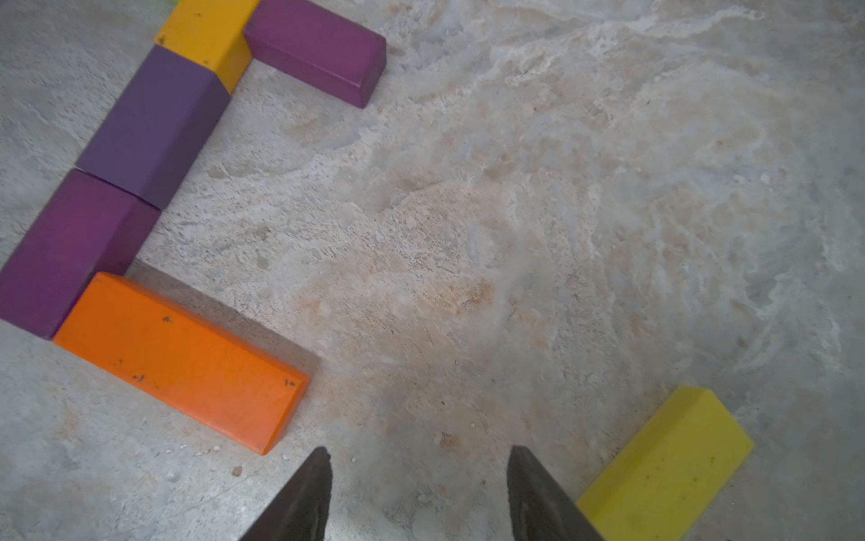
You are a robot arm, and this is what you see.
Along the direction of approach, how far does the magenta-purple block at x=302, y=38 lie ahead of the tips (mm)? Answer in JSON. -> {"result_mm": 117}
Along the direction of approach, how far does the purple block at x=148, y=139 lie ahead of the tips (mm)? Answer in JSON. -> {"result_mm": 81}
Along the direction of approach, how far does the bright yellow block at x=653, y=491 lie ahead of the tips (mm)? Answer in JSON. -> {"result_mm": 15}
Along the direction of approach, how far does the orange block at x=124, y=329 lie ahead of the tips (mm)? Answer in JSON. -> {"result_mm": 37}
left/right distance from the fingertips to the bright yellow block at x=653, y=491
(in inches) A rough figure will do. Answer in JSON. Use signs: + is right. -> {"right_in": 4}
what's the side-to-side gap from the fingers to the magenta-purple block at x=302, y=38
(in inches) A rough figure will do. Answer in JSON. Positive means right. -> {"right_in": -2}
